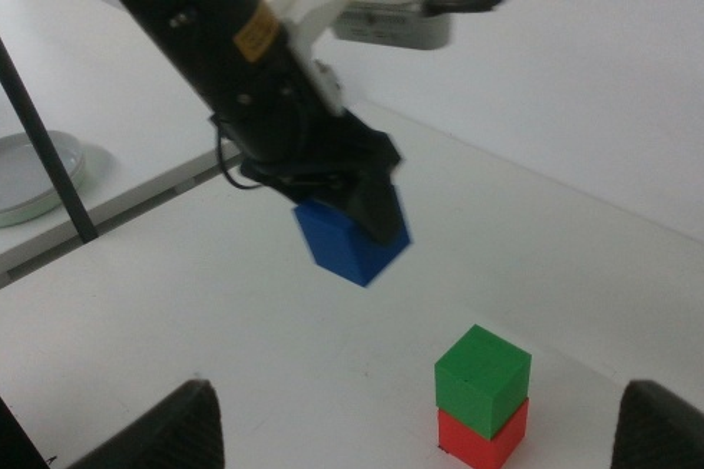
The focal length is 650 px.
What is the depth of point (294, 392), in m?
0.578
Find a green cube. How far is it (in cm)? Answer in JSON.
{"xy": [483, 367], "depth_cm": 45.4}
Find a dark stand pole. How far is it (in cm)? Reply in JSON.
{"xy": [53, 165], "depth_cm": 67.6}
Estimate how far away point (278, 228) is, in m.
0.758
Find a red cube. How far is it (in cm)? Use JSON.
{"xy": [479, 452], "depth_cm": 49.1}
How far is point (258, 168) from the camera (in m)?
0.356
